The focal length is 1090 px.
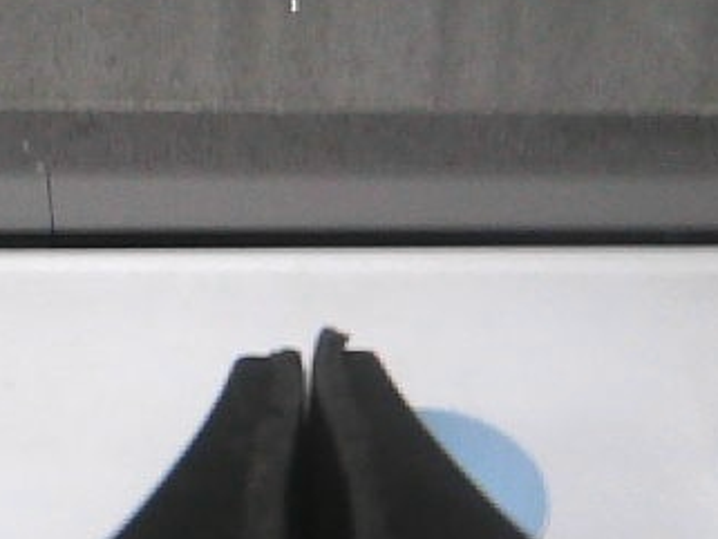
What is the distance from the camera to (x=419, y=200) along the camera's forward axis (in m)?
0.625

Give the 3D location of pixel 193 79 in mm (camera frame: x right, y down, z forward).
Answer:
(-92, -105, 597)

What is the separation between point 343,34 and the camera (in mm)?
663

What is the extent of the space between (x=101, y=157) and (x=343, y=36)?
0.565 feet

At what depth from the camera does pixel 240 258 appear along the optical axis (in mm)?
619

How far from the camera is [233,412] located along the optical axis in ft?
0.358

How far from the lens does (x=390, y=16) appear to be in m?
0.692

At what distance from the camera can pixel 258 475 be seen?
95mm

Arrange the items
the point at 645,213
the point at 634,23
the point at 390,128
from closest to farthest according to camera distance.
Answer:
the point at 390,128
the point at 645,213
the point at 634,23

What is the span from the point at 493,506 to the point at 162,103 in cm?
50.5

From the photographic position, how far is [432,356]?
557 mm

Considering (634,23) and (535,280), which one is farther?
(634,23)

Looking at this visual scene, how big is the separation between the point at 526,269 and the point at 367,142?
11.8cm

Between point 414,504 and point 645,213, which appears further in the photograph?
point 645,213

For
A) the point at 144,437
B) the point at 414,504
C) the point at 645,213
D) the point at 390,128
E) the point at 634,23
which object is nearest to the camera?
the point at 414,504

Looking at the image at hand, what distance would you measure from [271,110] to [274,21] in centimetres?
12.6

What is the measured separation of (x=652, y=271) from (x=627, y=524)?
194 millimetres

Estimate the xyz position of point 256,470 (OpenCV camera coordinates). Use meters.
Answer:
(-0.009, 0.017, 0.096)

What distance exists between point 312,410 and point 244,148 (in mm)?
475

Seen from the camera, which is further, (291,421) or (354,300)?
(354,300)

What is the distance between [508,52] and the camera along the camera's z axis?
0.650 metres

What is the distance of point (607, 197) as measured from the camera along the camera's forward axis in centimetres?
63.3

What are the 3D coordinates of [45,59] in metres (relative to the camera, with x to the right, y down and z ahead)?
(-0.179, -0.120, 0.611)
